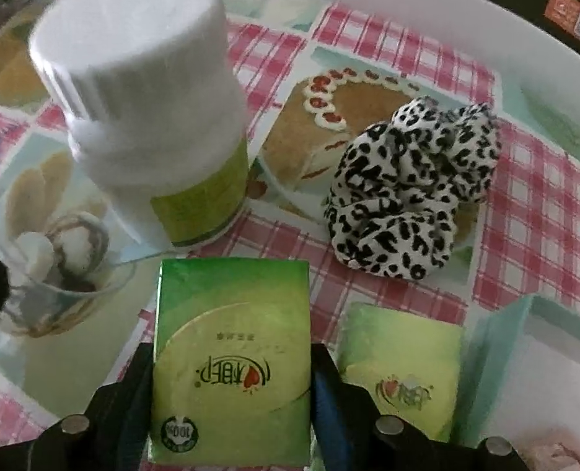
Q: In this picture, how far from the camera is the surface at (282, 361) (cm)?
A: About 10.2 centimeters from the camera.
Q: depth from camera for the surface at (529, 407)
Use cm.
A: It's roughly 13.4 centimeters from the lens.
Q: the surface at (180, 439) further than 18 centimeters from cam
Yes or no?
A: No
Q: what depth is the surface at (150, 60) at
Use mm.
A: 69 millimeters from the camera.
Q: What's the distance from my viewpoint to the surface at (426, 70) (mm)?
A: Somewhere near 213 millimeters.
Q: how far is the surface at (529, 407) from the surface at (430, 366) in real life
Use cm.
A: ~6.9 centimeters
